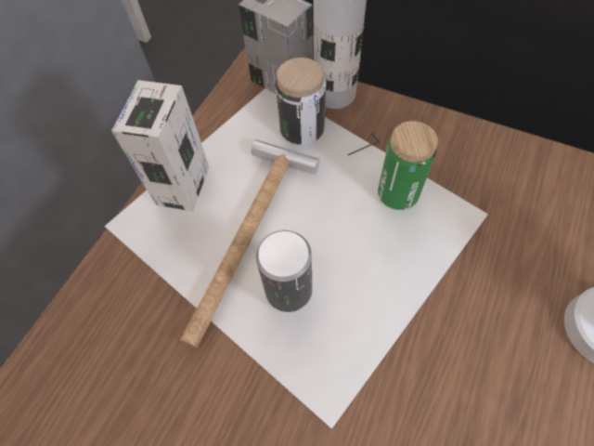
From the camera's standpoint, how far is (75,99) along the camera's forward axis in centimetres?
92.5

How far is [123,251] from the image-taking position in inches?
26.22

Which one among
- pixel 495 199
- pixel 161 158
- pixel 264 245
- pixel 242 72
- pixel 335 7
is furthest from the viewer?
pixel 242 72

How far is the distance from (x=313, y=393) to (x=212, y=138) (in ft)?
1.460

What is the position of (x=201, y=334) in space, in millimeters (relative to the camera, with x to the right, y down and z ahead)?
(-124, 146, 581)

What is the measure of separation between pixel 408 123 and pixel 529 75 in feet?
1.667

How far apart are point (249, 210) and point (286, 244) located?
0.525 ft

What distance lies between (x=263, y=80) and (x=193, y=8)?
1.720 m

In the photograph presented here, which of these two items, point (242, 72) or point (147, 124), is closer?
point (147, 124)

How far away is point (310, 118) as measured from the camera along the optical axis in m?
0.689

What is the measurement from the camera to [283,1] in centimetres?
68.9

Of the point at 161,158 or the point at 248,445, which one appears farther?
the point at 161,158

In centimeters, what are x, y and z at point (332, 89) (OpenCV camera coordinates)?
(6.0, -22.5, 75.1)

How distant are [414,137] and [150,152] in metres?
0.341

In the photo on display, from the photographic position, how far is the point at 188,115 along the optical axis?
0.617m

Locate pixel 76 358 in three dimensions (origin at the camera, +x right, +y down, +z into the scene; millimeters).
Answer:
(-293, 180, 591)

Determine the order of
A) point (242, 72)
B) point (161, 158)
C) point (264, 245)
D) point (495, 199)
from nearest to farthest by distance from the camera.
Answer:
point (264, 245), point (161, 158), point (495, 199), point (242, 72)

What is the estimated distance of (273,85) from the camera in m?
0.793

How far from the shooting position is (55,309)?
62.5 cm

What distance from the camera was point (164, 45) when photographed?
211.1 cm

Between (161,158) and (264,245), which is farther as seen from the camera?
(161,158)

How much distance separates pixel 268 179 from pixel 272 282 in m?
0.218

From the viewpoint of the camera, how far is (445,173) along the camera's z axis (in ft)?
2.343
